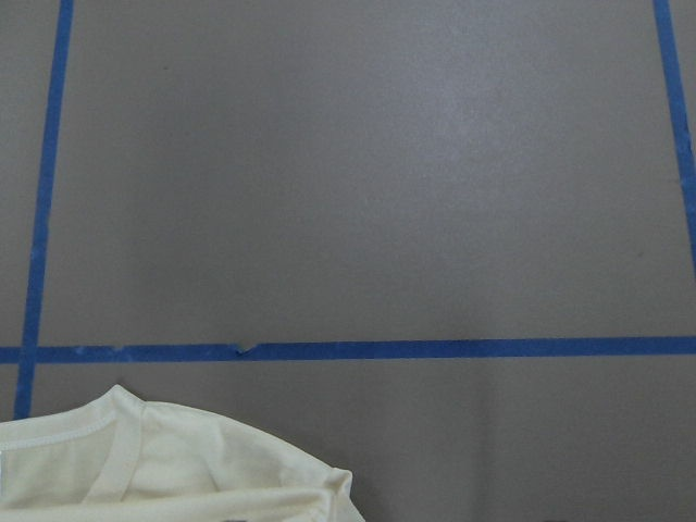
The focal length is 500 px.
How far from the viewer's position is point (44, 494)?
0.279 meters

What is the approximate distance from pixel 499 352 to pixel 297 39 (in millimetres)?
236

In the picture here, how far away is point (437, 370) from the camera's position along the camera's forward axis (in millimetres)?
284

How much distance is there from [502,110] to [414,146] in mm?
60

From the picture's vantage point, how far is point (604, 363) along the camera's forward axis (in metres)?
0.279

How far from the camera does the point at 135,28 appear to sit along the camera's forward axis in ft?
1.121

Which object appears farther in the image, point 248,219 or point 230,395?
point 248,219

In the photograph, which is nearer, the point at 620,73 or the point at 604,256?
the point at 604,256

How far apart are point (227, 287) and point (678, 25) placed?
32.9 cm

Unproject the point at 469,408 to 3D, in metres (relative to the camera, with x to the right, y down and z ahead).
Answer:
(0.066, 0.083, 0.279)

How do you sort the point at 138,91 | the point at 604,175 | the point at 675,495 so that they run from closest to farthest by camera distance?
the point at 675,495 → the point at 604,175 → the point at 138,91

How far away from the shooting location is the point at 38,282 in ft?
1.011

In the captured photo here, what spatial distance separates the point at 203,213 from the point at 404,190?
4.89 inches

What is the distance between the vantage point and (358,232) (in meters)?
0.303

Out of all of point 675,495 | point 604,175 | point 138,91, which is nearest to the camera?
point 675,495

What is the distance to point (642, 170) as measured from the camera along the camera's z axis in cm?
30.1

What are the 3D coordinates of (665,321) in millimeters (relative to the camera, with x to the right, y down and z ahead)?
(177, 35, 282)

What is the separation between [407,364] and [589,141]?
17.5 centimetres

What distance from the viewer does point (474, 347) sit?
0.285 metres

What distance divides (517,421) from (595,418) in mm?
42

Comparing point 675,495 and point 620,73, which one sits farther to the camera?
point 620,73

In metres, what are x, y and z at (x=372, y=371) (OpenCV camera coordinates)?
(0.013, 0.064, 0.286)

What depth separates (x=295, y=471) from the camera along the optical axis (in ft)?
0.902
